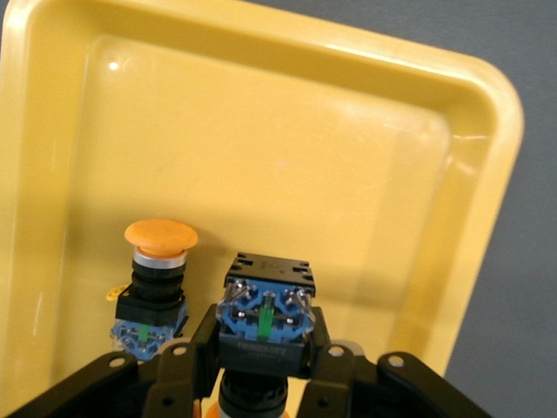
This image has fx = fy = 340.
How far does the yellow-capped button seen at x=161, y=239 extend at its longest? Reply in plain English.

Roughly 37 millimeters.

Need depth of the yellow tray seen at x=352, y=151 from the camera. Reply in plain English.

Roughly 202 millimeters.

